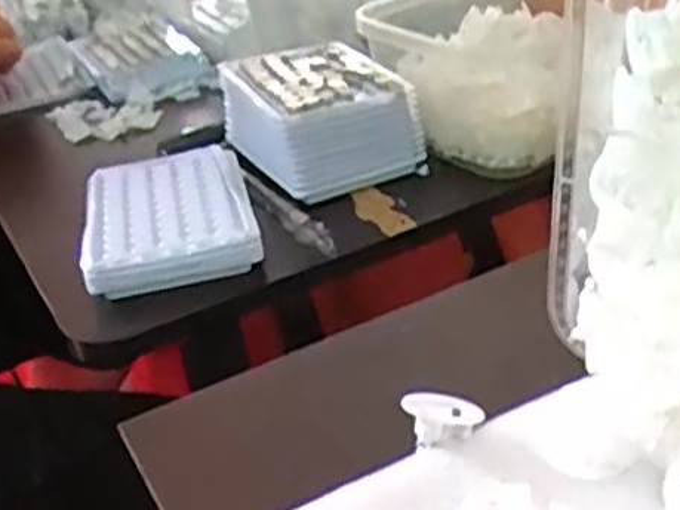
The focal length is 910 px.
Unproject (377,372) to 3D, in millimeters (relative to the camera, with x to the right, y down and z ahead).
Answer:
(18, 59, 451)

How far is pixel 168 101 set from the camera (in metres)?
0.752

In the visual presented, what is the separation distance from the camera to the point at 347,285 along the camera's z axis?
21.23 inches

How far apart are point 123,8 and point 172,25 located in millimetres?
84

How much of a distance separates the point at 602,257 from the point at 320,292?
207 millimetres

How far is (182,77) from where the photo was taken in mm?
767

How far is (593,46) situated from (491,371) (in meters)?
0.182

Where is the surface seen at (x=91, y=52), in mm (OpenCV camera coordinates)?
(-219, -178, 807)

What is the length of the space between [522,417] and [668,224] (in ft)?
0.332

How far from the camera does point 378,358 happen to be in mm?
449

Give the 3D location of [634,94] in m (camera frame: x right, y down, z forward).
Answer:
(0.138, -0.075, 0.420)

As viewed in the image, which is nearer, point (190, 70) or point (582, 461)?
point (582, 461)

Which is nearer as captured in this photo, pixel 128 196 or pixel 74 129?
pixel 128 196

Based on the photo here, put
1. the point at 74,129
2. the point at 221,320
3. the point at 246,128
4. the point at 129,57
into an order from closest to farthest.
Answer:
1. the point at 221,320
2. the point at 246,128
3. the point at 74,129
4. the point at 129,57

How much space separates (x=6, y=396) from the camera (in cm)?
80.0

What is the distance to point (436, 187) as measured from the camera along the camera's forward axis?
578 mm

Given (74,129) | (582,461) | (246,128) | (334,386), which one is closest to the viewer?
(582,461)

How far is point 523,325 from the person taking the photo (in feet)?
1.516

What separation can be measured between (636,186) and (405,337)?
0.456ft

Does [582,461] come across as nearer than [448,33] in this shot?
Yes

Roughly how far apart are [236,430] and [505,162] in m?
0.253

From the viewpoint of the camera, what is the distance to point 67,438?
87.3 cm

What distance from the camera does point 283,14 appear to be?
0.721 metres
